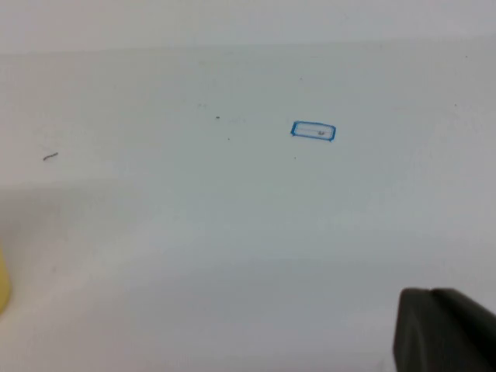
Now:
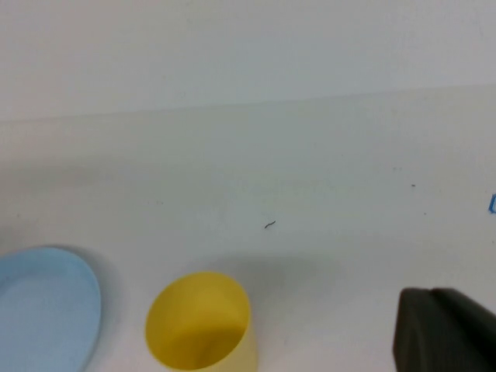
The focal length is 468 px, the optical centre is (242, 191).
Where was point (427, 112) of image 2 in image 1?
[233, 62]
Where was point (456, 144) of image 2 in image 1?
[259, 85]
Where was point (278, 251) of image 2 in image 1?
[57, 181]
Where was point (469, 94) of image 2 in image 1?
[272, 50]
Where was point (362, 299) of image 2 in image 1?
[156, 217]
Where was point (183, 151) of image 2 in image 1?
out of view
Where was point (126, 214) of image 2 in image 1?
out of view
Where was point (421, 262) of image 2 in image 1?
[223, 179]
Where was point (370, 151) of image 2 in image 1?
[175, 91]
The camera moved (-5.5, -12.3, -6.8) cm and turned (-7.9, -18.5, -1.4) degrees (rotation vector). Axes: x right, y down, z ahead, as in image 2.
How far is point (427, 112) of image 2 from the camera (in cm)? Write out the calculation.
In image 1: (233, 62)
Lens distortion: small
With the camera's turn undone = (233, 62) rotated by (7.9, 18.5, 1.4) degrees = (397, -18)
Parallax in y = -18 − 112 = -130 px
Pixels from centre = -18 − 191 = -209 px
Depth = (focal length × move down − pixels from centre × move ahead) ÷ parallax = (468 × (-12.3) − (-209) × (-6.8)) ÷ (-130) = (-5756.4 − 1421.2) ÷ (-130) = -7177.6 ÷ (-130) = 55.2 cm
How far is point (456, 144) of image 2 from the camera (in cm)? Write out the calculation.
In image 1: (259, 85)
Lens distortion: small
With the camera's turn undone = (259, 85) rotated by (7.9, 18.5, 1.4) degrees = (426, 6)
Parallax in y = 6 − 144 = -138 px
Pixels from centre = 6 − 191 = -185 px
Depth = (focal length × move down − pixels from centre × move ahead) ÷ parallax = (468 × (-12.3) − (-185) × (-6.8)) ÷ (-138) = (-5756.4 − 1258) ÷ (-138) = -7014.4 ÷ (-138) = 50.8 cm
